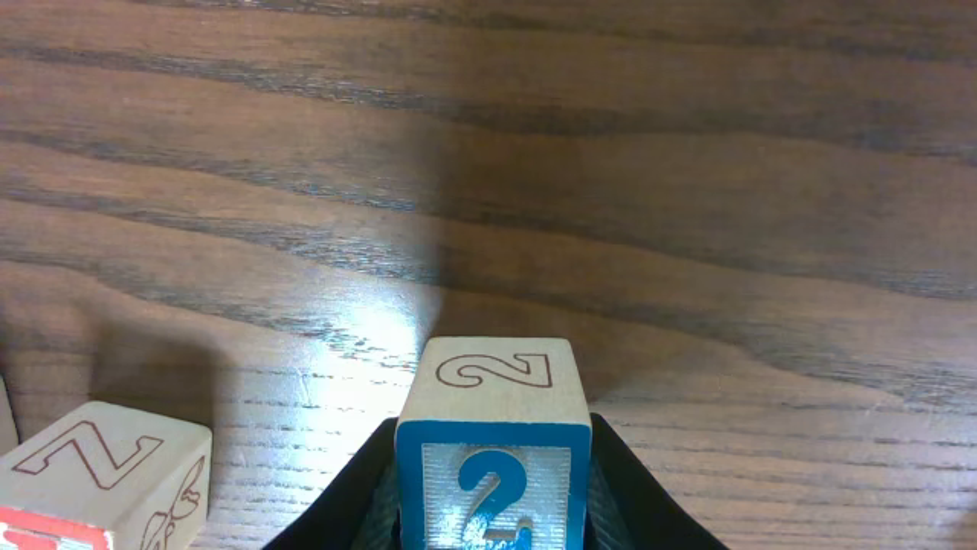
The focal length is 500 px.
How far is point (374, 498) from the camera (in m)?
0.069
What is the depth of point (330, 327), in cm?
10.4
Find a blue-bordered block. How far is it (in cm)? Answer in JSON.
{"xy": [493, 427], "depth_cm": 7.3}
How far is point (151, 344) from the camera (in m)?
0.108
